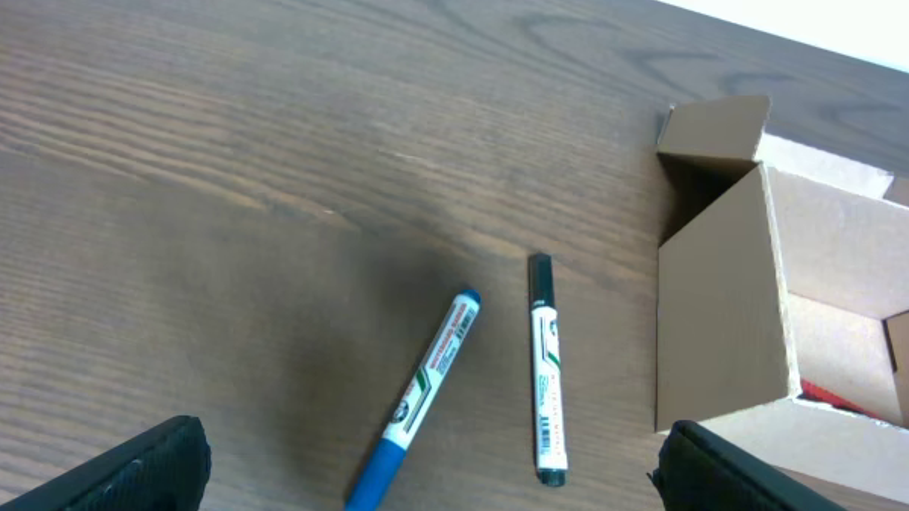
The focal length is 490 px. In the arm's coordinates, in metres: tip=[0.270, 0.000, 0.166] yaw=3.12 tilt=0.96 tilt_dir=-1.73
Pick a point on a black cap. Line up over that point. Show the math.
Black cap: pixel (540, 263)
Where the gripper would land: (362, 497)
Gap right in the image ≈ 0.105 m
Gap up in the image ≈ 0.141 m
Image right, in the arm's axes = (cos(yaw), sin(yaw)) = (cos(3.12), sin(3.12)) = (-1.000, 0.022)
Image up, in the arm's axes = (-sin(yaw), cos(yaw)) = (-0.022, -1.000)
Move = gap right × image right + gap up × image up = 0.105 × (-1.000, 0.022) + 0.141 × (-0.022, -1.000) = (-0.108, -0.139) m
Goal = tip + move = (0.270, 0.000) + (-0.108, -0.139) = (0.162, -0.139) m
Length of the move = √((-0.108)² + (-0.139)²) = 0.176 m
Already lined up (within 0.02 m)? 0.176 ≥ 0.02, so no
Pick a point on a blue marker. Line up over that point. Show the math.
Blue marker: pixel (385, 461)
Where the gripper would land: (362, 497)
Gap right in the image ≈ 0.011 m
Gap up in the image ≈ 0.017 m
Image right, in the arm's axes = (cos(yaw), sin(yaw)) = (cos(3.12), sin(3.12)) = (-1.000, 0.022)
Image up, in the arm's axes = (-sin(yaw), cos(yaw)) = (-0.022, -1.000)
Move = gap right × image right + gap up × image up = 0.011 × (-1.000, 0.022) + 0.017 × (-0.022, -1.000) = (-0.011, -0.017) m
Goal = tip + move = (0.270, 0.000) + (-0.011, -0.017) = (0.259, -0.017) m
Length of the move = √((-0.011)² + (-0.017)²) = 0.02025 m
Already lined up (within 0.02 m)? 0.02025 ≥ 0.02, so no
